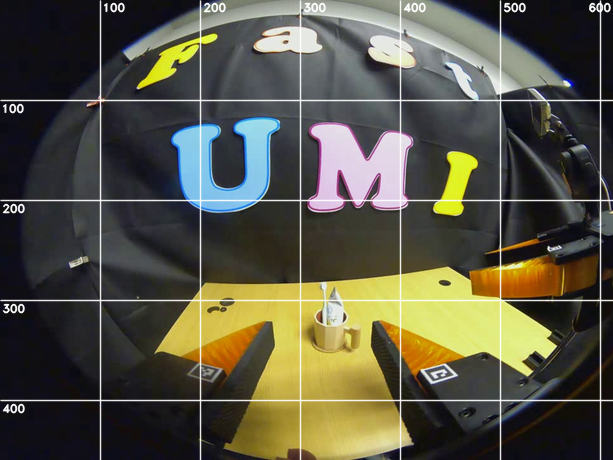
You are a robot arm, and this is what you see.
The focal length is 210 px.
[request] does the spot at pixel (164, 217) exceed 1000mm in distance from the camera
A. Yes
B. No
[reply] B
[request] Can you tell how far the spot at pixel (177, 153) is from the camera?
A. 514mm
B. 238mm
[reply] A
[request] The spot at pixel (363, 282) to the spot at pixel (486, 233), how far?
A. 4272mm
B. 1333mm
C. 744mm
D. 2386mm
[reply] C
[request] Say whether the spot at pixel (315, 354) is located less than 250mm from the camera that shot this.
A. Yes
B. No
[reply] B
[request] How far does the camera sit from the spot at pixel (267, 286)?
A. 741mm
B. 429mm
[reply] A
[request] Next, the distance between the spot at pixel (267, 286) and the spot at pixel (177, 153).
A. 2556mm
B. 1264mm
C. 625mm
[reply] C
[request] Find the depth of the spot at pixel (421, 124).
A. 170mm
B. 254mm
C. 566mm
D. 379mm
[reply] C
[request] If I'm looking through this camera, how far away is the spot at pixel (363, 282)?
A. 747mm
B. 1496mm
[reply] A
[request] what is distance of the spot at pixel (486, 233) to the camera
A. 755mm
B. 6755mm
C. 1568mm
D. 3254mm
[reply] A
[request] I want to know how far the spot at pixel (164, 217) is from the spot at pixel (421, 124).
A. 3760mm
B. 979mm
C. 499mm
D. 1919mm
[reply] B
